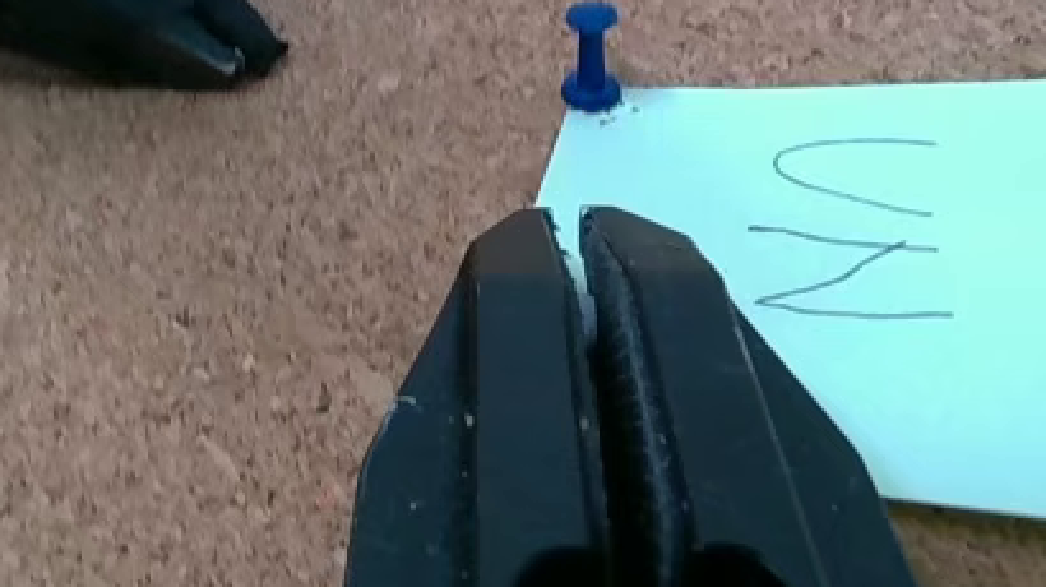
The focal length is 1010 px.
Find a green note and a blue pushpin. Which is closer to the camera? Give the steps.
Green note: pixel (940, 279), depth ≈ 10.4 cm
Blue pushpin: pixel (588, 57), depth ≈ 12.6 cm
Comparison: 10.4 < 12.6
Closer to the camera: green note
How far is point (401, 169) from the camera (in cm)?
12.7
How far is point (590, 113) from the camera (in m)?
0.128
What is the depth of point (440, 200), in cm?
12.3
